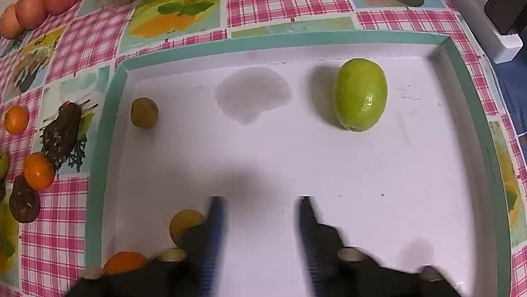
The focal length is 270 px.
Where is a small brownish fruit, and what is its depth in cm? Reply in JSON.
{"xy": [144, 112], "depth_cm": 19.3}
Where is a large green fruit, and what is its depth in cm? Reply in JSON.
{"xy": [360, 94], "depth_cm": 16.0}
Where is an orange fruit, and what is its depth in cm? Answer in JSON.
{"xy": [123, 262], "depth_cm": 14.2}
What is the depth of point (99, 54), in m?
0.255
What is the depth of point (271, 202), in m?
0.175
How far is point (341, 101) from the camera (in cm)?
16.7
